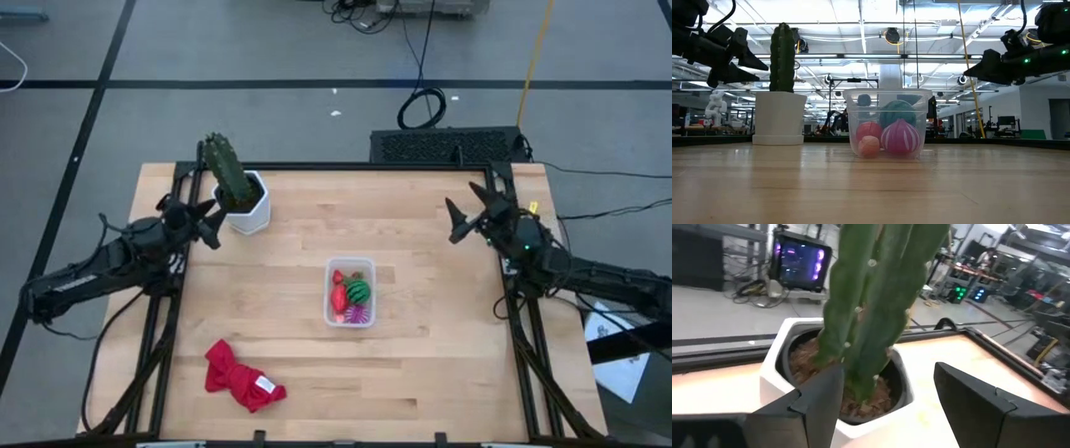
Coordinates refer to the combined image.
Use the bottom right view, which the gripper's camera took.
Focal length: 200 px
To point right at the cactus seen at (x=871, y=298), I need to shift one centimetre to the left and four centimetres up.
